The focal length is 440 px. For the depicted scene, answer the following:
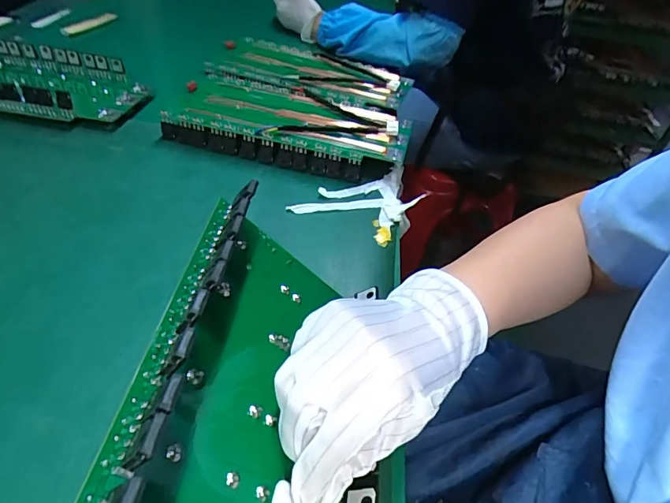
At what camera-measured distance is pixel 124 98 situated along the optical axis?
0.56 metres

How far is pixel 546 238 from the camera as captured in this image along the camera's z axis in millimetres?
342

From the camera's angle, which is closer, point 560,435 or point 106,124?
point 560,435

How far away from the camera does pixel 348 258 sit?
408mm

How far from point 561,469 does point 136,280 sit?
0.38 m

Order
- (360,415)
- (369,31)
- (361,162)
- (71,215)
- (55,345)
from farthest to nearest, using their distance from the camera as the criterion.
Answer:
(369,31) > (361,162) > (71,215) > (55,345) > (360,415)

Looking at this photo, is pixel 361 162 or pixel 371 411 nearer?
pixel 371 411

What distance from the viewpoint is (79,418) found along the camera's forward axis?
28.1 centimetres

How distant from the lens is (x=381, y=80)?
0.63 meters

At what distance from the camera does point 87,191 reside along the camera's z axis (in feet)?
1.42

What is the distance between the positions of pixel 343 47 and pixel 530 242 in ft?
1.88

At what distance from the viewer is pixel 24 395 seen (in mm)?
286

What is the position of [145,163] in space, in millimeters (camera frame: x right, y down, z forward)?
(-204, -95, 473)

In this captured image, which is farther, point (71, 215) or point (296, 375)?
point (71, 215)

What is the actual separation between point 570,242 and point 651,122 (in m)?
1.43

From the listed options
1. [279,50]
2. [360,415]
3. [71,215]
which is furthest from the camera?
[279,50]

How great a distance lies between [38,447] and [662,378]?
1.269 feet

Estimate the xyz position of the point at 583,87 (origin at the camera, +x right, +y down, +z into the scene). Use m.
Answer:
(0.794, -0.522, 1.403)

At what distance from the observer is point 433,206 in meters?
1.05

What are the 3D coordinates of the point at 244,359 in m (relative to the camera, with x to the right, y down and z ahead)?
(-0.056, 0.066, 0.271)

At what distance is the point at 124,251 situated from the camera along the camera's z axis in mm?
388

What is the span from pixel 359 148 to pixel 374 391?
33.8 cm

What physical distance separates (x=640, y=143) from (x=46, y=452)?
1.79 meters
